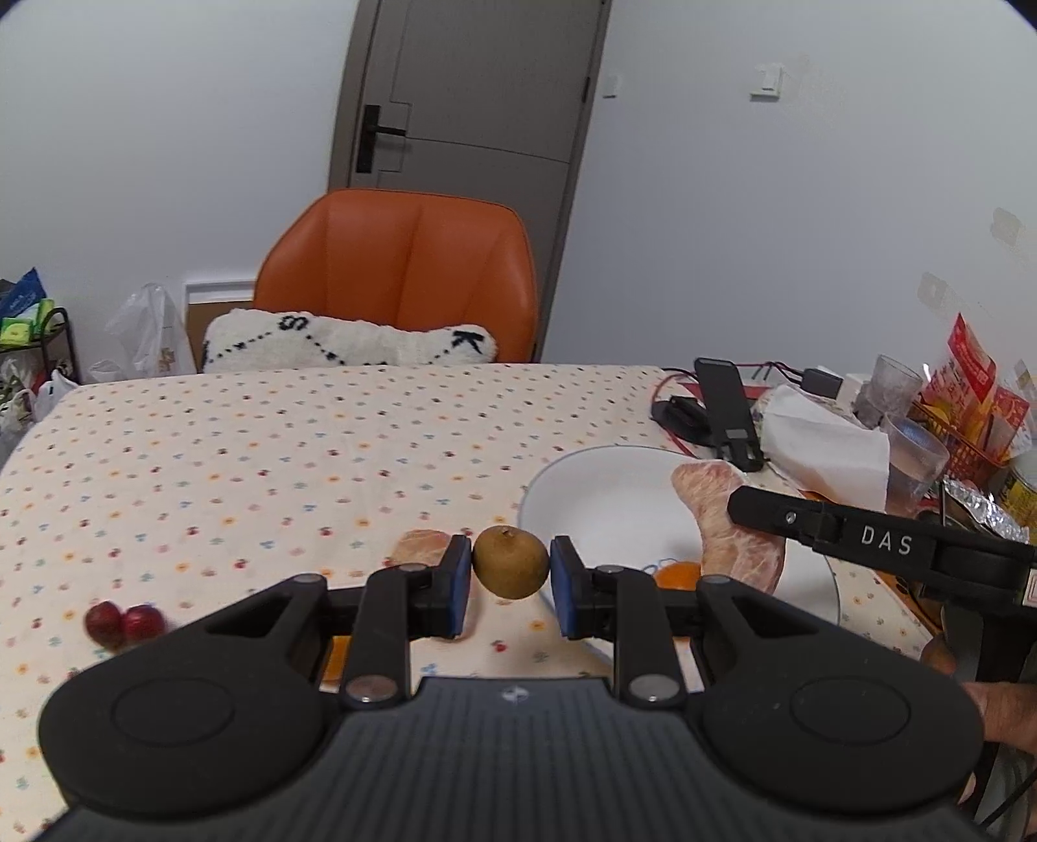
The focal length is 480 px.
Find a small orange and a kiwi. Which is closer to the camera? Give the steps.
Small orange: pixel (671, 574), depth ≈ 23.4 cm
Kiwi: pixel (509, 559), depth ≈ 14.8 cm
Compare the depths: 14.8 < 23.4
Closer to the camera: kiwi
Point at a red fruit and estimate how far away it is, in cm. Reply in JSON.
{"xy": [142, 621], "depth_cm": 16.4}
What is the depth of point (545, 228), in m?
1.68
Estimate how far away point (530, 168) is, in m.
1.53
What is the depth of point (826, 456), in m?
0.38
